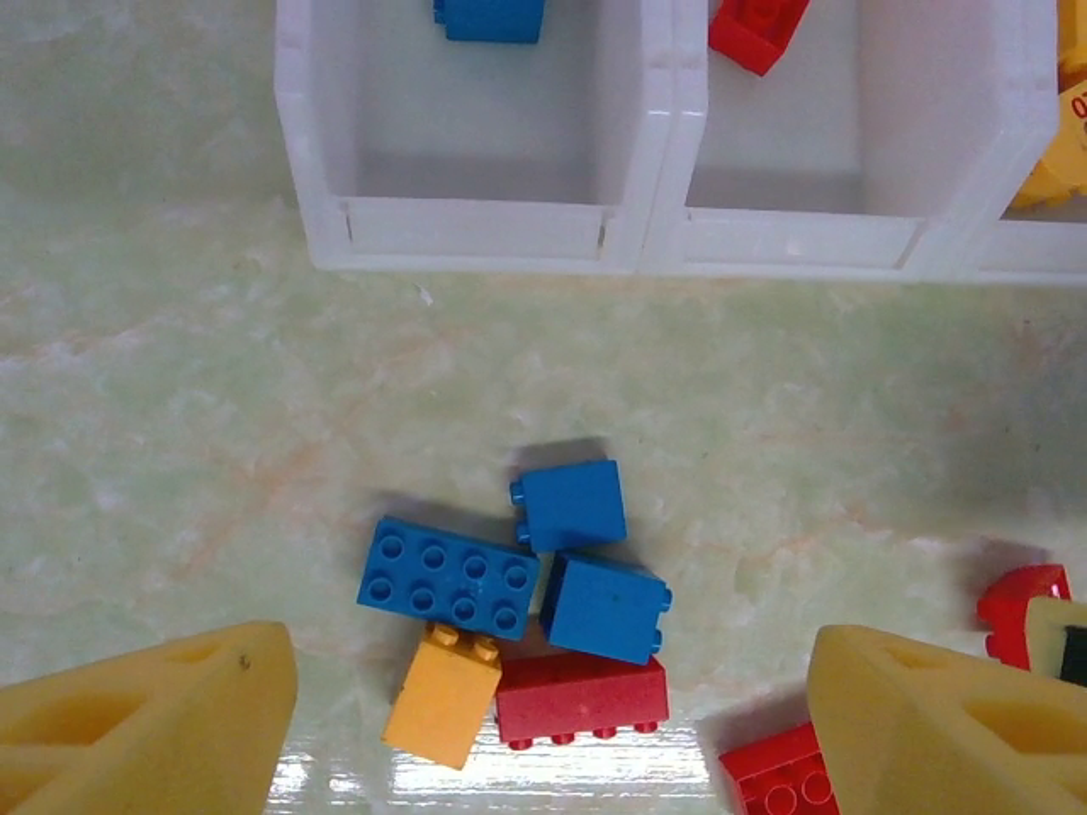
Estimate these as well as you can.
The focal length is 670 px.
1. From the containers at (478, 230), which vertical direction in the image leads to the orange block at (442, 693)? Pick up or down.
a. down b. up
a
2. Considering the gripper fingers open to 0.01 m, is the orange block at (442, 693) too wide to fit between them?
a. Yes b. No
a
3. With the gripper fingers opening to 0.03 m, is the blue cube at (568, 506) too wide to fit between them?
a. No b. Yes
b
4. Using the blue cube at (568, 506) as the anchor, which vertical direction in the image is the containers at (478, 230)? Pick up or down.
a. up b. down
a
